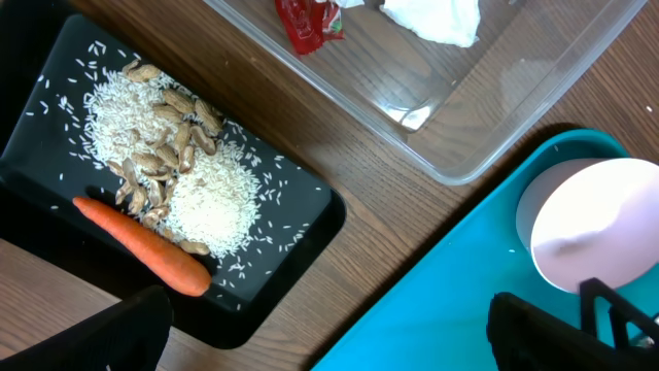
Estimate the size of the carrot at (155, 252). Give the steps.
Actual size ≈ 13.1 cm
Endpoints: (83, 198), (206, 290)
Apparent size = sqrt((206 - 83)^2 + (290 - 198)^2) = 154 px
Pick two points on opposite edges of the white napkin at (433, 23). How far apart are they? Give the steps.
Actual size ≈ 6.1 cm
Endpoints: (397, 23), (478, 23)
Apparent size = 478 - 397 = 81 px
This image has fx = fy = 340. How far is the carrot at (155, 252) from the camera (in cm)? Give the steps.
Distance from the camera = focal length * actual size / apparent size = 340 * 13.1 / 154 = 28.9 cm
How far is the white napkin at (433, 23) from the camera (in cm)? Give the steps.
Distance from the camera = focal length * actual size / apparent size = 340 * 6.1 / 81 = 25.6 cm
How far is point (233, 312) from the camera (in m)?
0.335
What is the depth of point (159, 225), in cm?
29.9
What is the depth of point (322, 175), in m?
0.298
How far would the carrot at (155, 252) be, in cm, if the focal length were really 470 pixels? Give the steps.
Distance from the camera = focal length * actual size / apparent size = 470 * 13.1 / 154 = 40.0 cm
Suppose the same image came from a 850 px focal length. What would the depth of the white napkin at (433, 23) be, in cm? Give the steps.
Distance from the camera = focal length * actual size / apparent size = 850 * 6.1 / 81 = 64.0 cm
